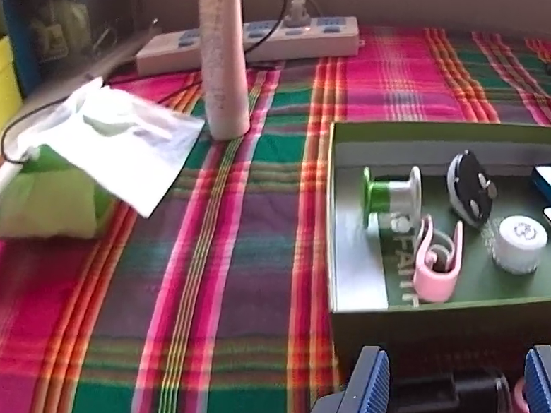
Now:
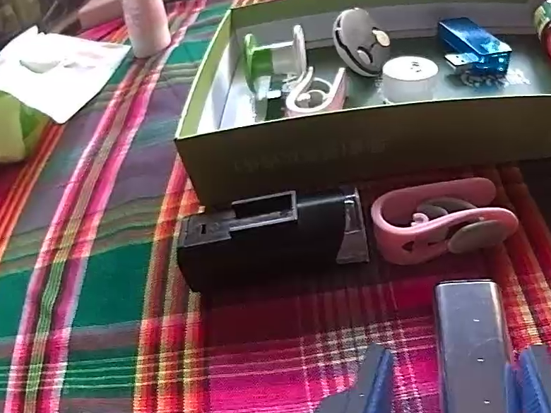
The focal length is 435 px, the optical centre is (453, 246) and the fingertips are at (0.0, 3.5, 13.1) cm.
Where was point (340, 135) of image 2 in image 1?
[484, 322]
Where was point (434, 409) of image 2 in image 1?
out of view
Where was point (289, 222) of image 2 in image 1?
[453, 408]
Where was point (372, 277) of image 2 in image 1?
out of view
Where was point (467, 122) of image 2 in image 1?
out of view
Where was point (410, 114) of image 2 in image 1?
[539, 306]
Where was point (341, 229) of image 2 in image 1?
[493, 412]
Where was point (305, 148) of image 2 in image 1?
[450, 327]
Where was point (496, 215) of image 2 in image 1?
out of view
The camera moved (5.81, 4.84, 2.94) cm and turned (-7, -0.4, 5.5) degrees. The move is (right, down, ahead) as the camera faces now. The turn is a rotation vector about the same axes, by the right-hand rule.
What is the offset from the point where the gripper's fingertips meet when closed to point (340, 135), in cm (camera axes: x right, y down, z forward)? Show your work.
In image 1: (484, 322)
Lens distortion: small
Without the rotation = (484, 322) rotated by (7, 0.4, -5.5) degrees = (491, 265)
Parallax in x = 491 − 340 = 151 px
Pixels from centre = 491 − 453 = 38 px
Depth = (focal length × move right − pixels from centre × move ahead) / parallax = (435 × 5.81 − 38 × 2.94) / 151 = (2527.35 − 111.72) / 151 = 2415.63 / 151 = 16.0 cm
Right of the camera ≈ -4.4 cm
Down from the camera ≈ -4.2 cm
From the fingertips = (right, down, depth) − fingertips = (-4.4, -4.2, 16.0) − (0.0, 3.5, 13.1) = (-4.4, -7.7, 2.9) cm
Between the fingers? no
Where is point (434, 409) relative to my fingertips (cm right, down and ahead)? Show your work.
In image 1: out of view, so can't triangulate
Depth ≈ 12.1 cm
Right of the camera ≈ -0.6 cm
Down from the camera ≈ 4.8 cm
From the fingertips = (right, down, depth) − fingertips = (-0.6, 4.8, 12.1) − (0.0, 3.5, 13.1) = (-0.6, 1.3, -1.0) cm
Between the fingers? maybe
